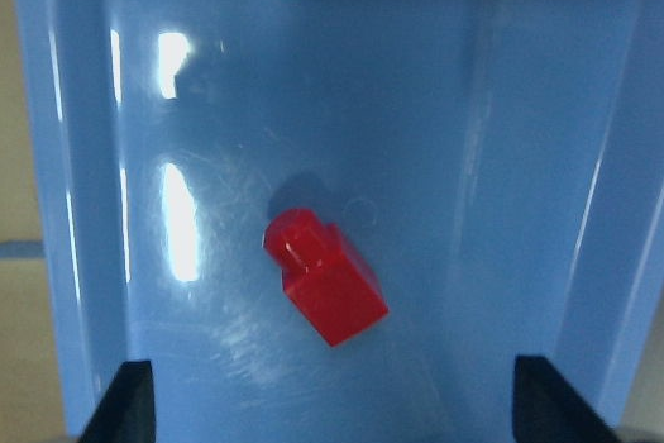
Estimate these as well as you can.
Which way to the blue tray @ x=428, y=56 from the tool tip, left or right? right
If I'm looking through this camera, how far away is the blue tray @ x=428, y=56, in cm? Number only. 24.9
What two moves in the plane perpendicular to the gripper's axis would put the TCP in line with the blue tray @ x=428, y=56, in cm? 4.8 to the right / 9.1 up
